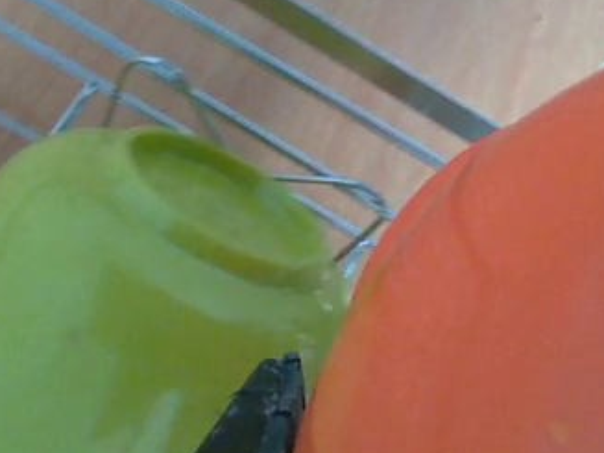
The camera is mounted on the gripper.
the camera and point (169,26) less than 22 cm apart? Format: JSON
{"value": false}
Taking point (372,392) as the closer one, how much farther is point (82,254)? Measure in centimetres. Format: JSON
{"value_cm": 7.4}
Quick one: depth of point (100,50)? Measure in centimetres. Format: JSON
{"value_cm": 27.8}
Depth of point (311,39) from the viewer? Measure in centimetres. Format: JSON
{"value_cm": 29.4}
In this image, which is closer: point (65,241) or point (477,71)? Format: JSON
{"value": "point (65,241)"}
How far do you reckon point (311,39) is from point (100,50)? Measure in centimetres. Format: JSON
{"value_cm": 8.3}
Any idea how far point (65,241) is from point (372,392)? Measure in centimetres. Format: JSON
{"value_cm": 9.3}
